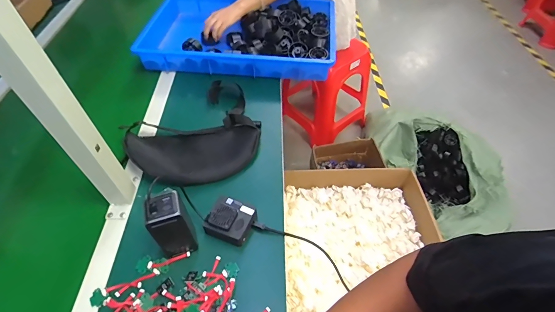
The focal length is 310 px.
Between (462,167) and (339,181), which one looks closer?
(339,181)

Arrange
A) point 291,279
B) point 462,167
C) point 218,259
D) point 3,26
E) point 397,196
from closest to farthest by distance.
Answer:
point 3,26, point 218,259, point 291,279, point 397,196, point 462,167

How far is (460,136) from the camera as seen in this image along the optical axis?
1352 millimetres

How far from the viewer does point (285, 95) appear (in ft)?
5.64

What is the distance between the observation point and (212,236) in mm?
567

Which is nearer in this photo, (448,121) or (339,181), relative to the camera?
(339,181)

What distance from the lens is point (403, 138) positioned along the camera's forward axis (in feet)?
4.45

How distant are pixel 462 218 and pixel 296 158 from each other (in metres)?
0.80

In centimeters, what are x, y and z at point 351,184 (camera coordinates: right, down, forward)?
(27.2, 10.3, 114.3)

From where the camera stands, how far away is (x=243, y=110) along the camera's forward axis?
784 mm

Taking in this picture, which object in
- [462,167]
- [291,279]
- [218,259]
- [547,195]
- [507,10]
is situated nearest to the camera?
[218,259]

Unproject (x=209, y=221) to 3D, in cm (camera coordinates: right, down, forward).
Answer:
(-11.8, 11.5, 54.8)

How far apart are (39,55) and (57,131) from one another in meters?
0.11

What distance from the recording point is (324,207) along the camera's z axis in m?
1.10

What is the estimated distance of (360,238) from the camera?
1.02m

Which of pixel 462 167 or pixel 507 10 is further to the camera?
pixel 507 10

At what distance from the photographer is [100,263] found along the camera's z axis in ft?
1.80

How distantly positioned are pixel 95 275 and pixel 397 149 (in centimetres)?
120.6

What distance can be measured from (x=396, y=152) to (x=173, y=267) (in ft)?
3.65

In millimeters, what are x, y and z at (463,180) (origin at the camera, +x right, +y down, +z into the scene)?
(782, 102, 1296)

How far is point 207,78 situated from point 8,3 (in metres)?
0.53

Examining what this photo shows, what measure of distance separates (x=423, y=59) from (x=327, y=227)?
60.22 inches

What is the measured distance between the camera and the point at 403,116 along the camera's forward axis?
4.967ft
